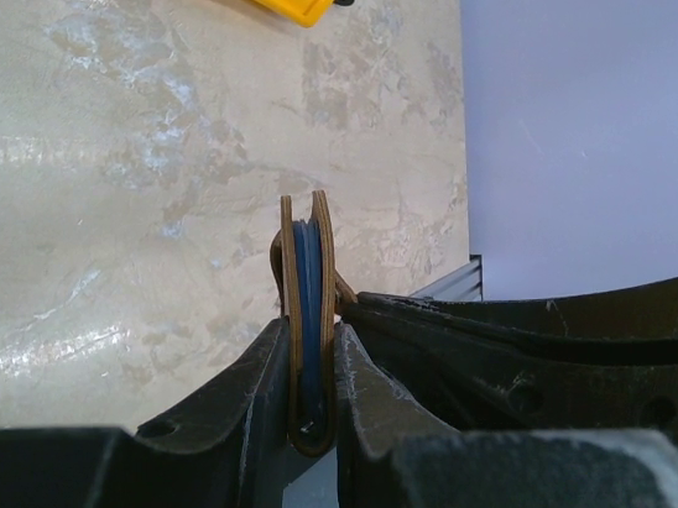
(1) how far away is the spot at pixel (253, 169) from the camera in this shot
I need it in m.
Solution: 0.407 m.
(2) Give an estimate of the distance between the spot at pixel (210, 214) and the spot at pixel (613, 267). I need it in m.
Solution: 0.604 m.
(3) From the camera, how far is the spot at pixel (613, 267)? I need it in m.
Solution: 0.705 m.
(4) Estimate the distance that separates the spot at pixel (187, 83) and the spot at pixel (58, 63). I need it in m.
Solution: 0.090 m.
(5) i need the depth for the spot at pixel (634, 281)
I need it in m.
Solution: 0.693 m.
